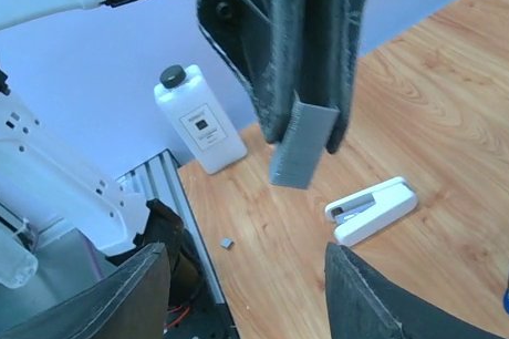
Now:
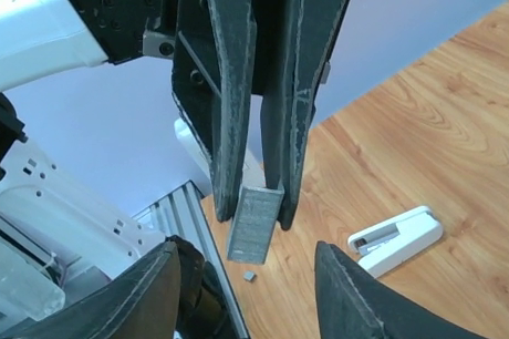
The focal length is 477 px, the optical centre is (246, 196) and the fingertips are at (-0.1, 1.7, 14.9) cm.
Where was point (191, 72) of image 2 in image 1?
[218, 5]
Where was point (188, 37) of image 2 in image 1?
out of view
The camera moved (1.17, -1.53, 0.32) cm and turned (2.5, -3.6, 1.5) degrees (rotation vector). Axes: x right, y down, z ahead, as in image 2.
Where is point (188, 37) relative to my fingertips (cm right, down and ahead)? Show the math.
Match in image 1: out of view, so can't triangulate
Estimated depth: about 17.5 cm
Right of the camera = (x - centre x) * depth / focal length = (188 - 246) * 17.5 / 477 = -2.1 cm
Down from the camera = (y - centre y) * depth / focal length = (37 - 196) * 17.5 / 477 = -5.8 cm
From the fingertips = (right, down, depth) - fingertips = (-2.1, -5.8, 17.5) - (-0.1, 1.7, 14.9) = (-2.0, -7.5, 2.6) cm
If I closed now, would that point be between the fingertips? no
